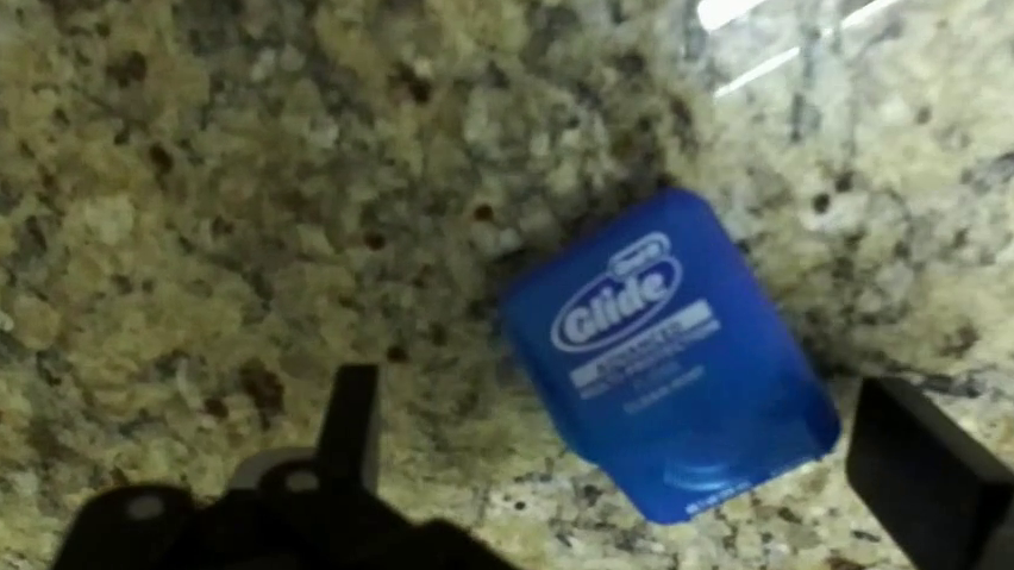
What's the blue box located at [682, 392]'s width? Roughly is fine.
Answer:
0.04 m
